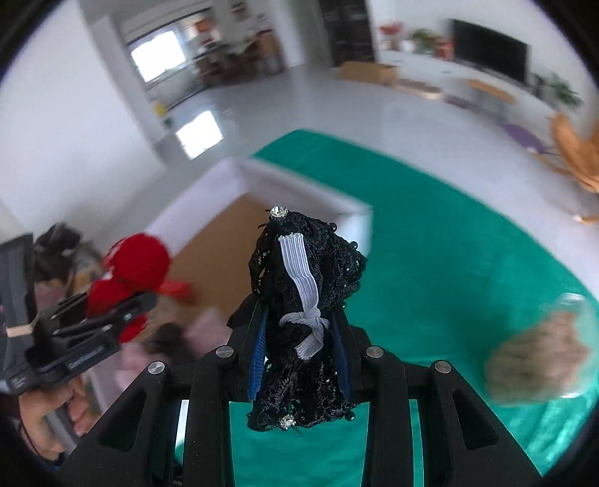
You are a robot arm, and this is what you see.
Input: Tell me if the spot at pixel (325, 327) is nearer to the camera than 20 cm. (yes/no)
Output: yes
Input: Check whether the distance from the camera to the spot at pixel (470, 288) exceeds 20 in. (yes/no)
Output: no
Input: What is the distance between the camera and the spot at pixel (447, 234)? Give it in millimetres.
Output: 308 mm
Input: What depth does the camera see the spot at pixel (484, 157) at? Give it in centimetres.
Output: 117.7 cm
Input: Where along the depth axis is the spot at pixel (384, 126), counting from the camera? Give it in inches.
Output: 62.3 in
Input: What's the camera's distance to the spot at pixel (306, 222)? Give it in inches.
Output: 4.5 in
